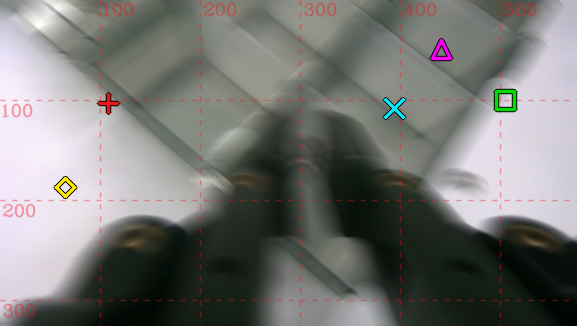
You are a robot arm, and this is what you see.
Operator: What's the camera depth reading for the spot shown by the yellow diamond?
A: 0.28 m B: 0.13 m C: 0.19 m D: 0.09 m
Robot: B
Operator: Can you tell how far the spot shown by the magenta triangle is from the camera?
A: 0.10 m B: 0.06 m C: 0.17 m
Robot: C
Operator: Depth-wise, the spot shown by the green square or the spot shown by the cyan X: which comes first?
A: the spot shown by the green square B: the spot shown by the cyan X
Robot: B
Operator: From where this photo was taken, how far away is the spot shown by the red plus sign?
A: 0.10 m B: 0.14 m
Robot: B
